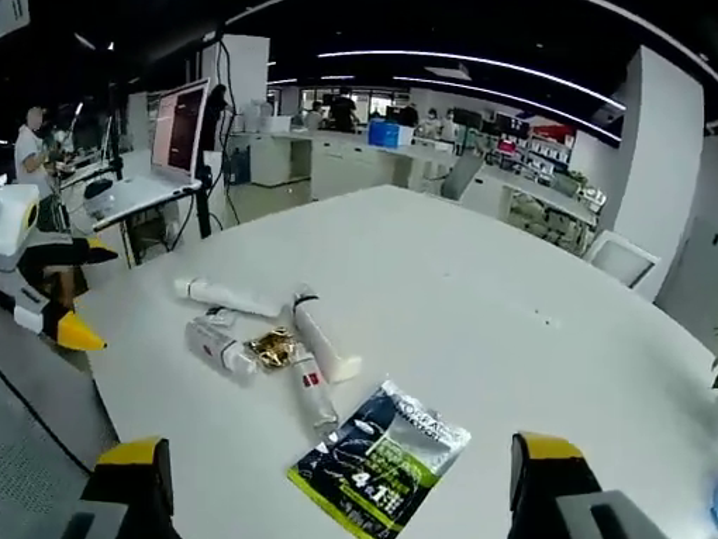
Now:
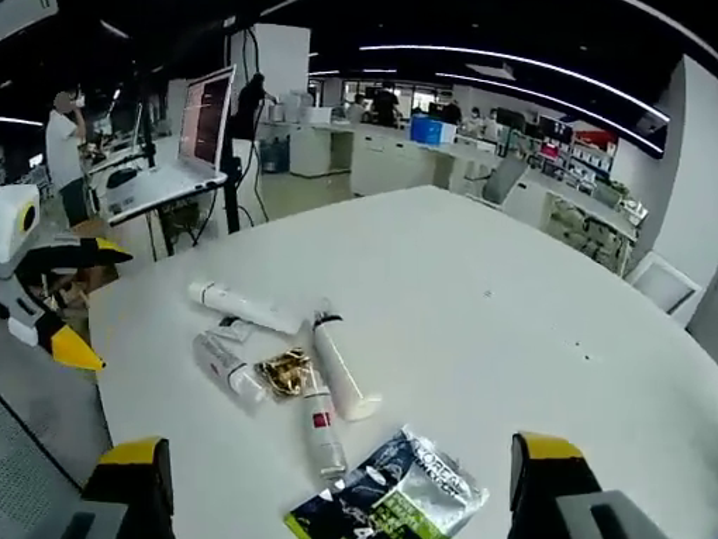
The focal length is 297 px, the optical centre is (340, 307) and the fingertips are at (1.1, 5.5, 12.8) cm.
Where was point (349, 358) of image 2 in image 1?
[328, 330]
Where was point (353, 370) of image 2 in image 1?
[333, 339]
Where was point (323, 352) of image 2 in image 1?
[303, 328]
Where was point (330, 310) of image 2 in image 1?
[307, 292]
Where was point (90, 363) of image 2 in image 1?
[94, 344]
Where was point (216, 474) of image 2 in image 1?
[217, 441]
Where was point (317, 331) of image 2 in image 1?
[297, 310]
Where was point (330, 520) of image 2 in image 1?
[328, 470]
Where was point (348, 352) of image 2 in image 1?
[327, 325]
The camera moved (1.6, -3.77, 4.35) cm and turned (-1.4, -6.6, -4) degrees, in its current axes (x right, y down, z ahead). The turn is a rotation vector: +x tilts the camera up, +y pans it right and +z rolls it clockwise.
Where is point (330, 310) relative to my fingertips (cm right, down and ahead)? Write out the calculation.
In image 1: (307, 292)
Lens distortion: small
Without the rotation = (307, 292) rotated by (1.4, 6.6, 4) degrees = (343, 284)
Shift in y = 284 - 310 = -26 px
Pixels from centre = 284 - 307 = -23 px
Depth = (focal length * move down - pixels from centre * move ahead) / shift = (297 * (-3.77) - (-23) * 4.35) / (-26) = (-1119.69 - (-100.05)) / (-26) = -1019.64 / (-26) = 39.2 cm
Right of the camera = (x - centre x) * depth / focal length = (330 - 340) * 39.2 / 297 = -1.3 cm
Down from the camera = (y - centre y) * depth / focal length = (310 - 307) * 39.2 / 297 = 0.4 cm
From the fingertips = (right, down, depth) - fingertips = (-1.3, 0.4, 39.2) - (1.1, 5.5, 12.8) = (-2.4, -5.1, 26.4) cm
Between the fingers? no
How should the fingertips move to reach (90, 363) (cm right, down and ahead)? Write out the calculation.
In image 1: (94, 344)
Lens distortion: too large to triangulate
Depth ~ 16.4 cm
Right of the camera ~ -19.1 cm
Down from the camera ~ 4.3 cm
From the fingertips = (right, down, depth) - fingertips = (-19.1, 4.3, 16.4) - (1.1, 5.5, 12.8) = (-20.2, -1.2, 3.6) cm
Between the fingers? no
